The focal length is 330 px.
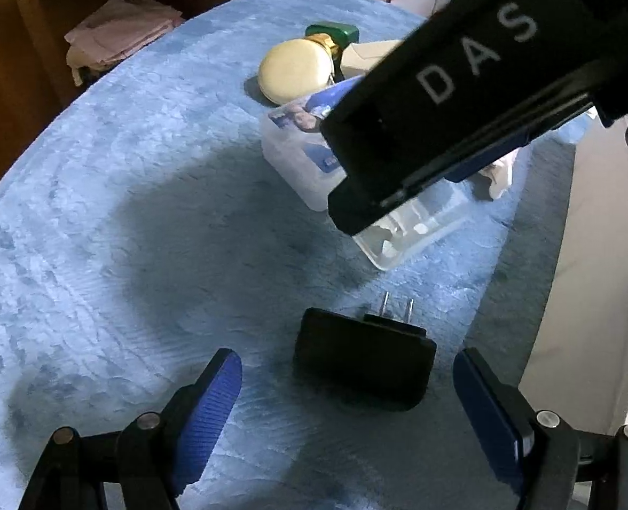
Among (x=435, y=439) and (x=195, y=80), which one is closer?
(x=435, y=439)

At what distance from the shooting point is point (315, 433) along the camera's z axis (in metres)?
0.133

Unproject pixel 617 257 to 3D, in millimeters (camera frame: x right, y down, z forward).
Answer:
(131, 0, 98)

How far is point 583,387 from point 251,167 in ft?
0.662

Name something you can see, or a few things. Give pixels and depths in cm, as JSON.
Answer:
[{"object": "blue cloth", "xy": [93, 241], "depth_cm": 16.6}, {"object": "black plug adapter", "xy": [364, 365], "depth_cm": 12.7}]

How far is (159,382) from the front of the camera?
0.453 feet

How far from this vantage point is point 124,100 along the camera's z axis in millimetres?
217

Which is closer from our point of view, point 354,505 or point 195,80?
point 354,505

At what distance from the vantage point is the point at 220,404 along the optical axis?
97 millimetres

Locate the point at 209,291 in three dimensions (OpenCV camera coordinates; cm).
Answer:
(-5.3, 1.8, 15.9)

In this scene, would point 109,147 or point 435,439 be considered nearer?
point 435,439

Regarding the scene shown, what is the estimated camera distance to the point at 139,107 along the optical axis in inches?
8.40

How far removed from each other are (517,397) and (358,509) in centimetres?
9.7

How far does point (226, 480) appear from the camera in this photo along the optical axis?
12.1cm

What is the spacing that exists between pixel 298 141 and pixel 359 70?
0.086 m

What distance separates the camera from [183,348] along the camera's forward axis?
0.146 m

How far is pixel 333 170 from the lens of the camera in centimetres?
15.7

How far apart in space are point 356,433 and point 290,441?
0.030m
